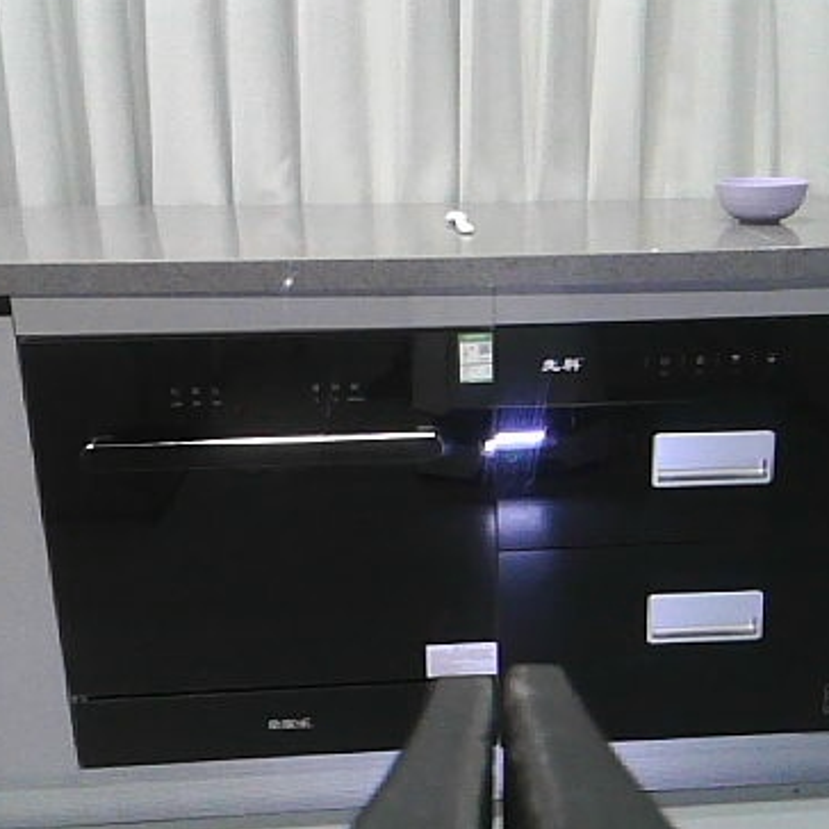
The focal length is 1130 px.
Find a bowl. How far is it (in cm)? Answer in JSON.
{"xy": [761, 201], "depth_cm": 158.9}
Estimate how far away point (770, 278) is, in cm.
142.2
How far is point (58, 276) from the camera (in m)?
1.358
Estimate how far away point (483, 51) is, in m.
1.904
